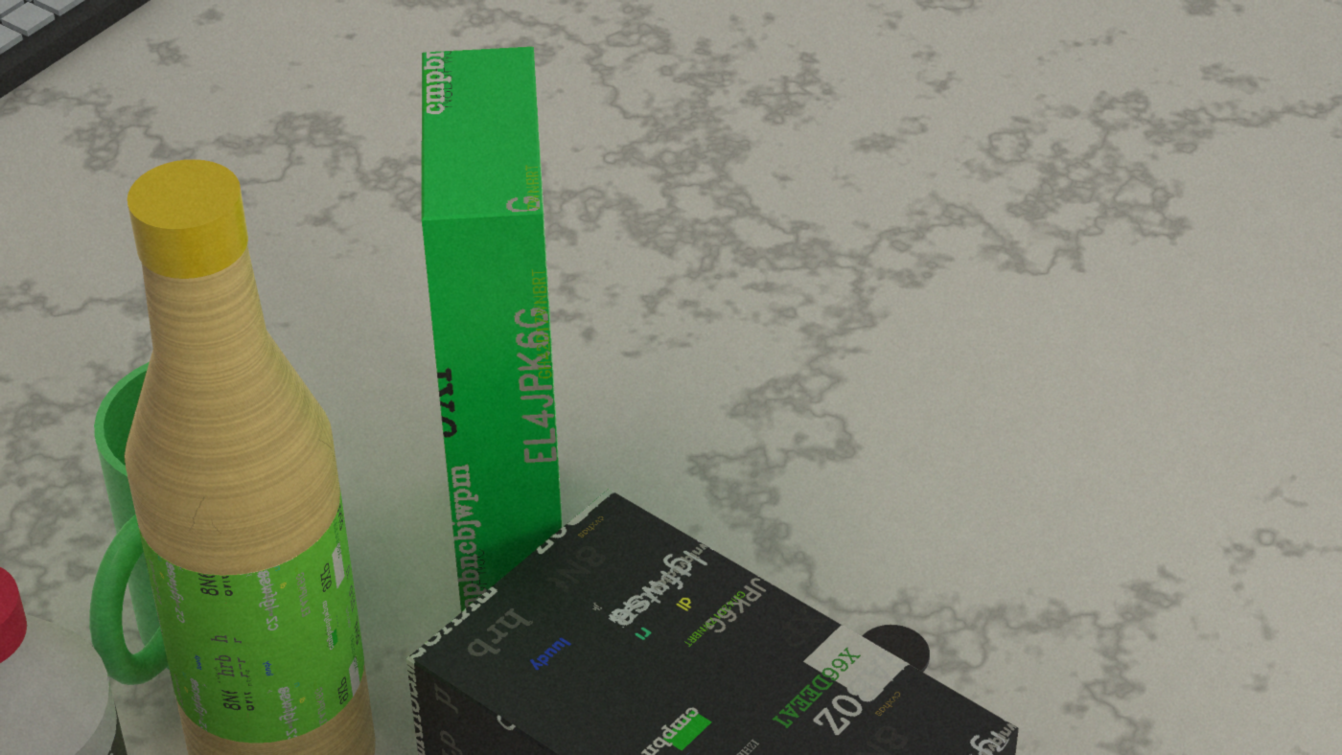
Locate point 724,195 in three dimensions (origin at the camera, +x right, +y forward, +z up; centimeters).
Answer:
(2.2, 105.6, 7.4)

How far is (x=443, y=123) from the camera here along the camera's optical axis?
30.91 inches

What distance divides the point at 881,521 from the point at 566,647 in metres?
0.16

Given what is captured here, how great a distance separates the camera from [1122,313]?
99.8cm

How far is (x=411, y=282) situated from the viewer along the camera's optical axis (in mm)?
1018

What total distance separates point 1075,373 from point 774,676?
0.791 feet

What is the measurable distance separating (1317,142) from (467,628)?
465mm

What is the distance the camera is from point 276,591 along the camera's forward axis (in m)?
0.75

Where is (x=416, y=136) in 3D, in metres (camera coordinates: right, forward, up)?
(-0.107, 1.089, 0.102)

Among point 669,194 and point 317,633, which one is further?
point 669,194

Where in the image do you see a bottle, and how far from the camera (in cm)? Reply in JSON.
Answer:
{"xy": [238, 493], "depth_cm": 72.7}

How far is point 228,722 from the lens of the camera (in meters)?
0.79

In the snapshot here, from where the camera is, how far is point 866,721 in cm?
77.3

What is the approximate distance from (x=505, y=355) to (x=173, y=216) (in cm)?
13.9

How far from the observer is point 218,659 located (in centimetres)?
77.0

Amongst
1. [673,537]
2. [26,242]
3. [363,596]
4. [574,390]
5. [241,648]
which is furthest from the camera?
[26,242]

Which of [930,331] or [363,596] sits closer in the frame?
[363,596]

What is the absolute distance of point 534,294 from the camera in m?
0.77
